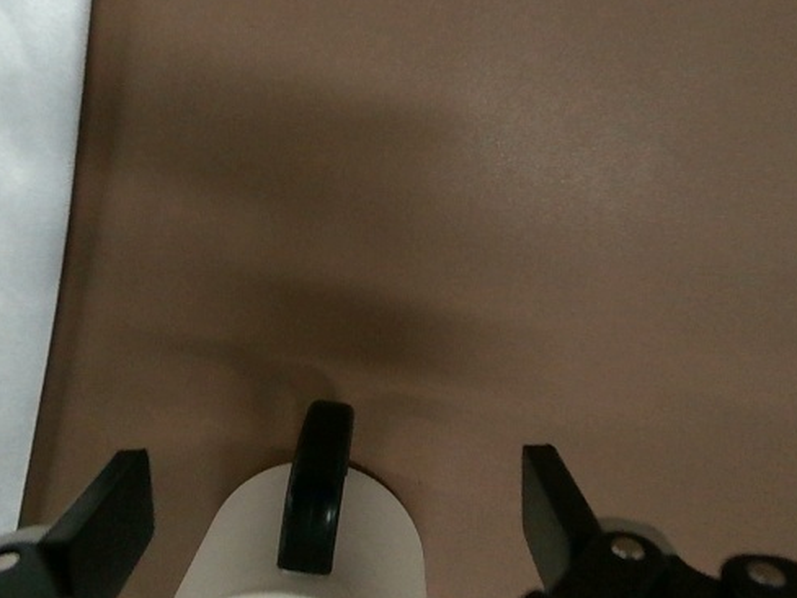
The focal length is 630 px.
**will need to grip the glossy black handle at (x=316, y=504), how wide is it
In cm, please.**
That'd be about 1.7 cm.

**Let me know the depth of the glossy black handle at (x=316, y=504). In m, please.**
0.187 m, roughly.

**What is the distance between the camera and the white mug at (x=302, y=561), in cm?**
I'd estimate 18.1 cm.

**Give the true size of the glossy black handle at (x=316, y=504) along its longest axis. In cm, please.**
Best guess, 5.2 cm.

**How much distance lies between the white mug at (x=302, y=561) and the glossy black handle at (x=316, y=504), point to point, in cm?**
About 1.6 cm, straight-line.

